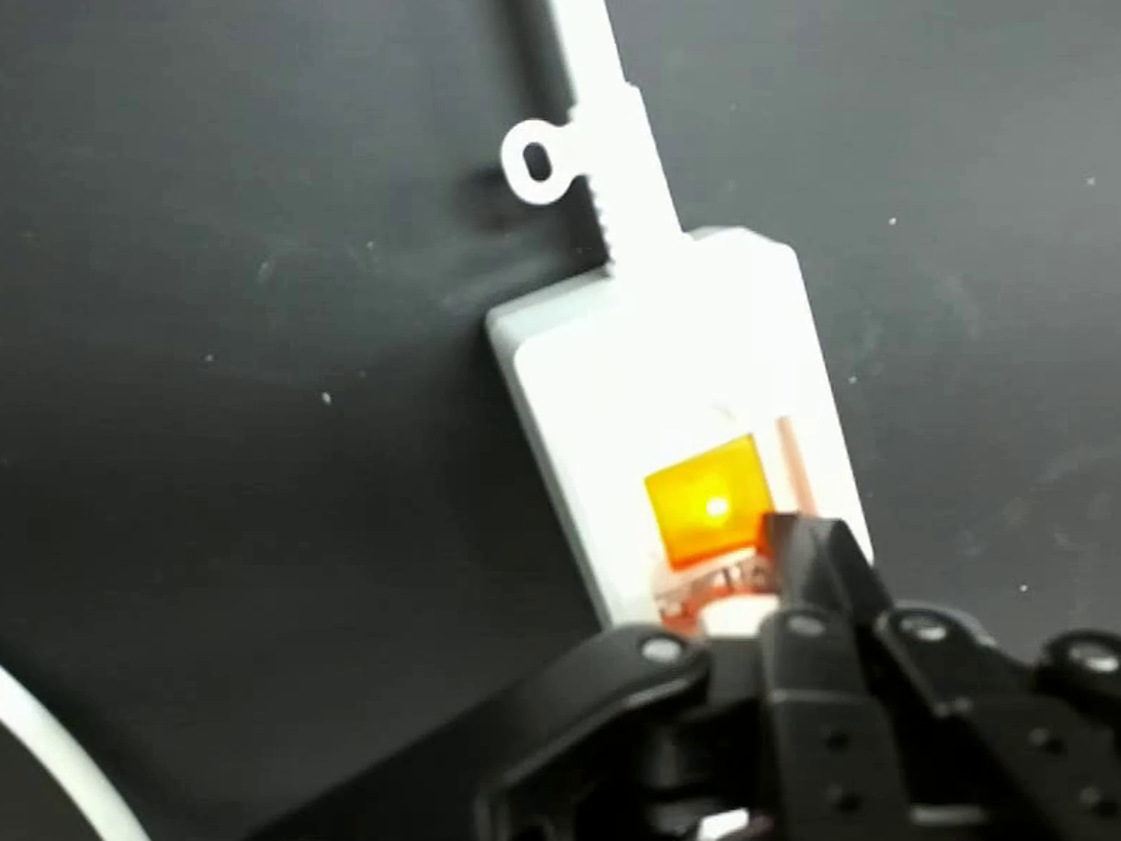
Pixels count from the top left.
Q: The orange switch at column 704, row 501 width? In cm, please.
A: 2
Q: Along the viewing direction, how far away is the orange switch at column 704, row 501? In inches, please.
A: 7
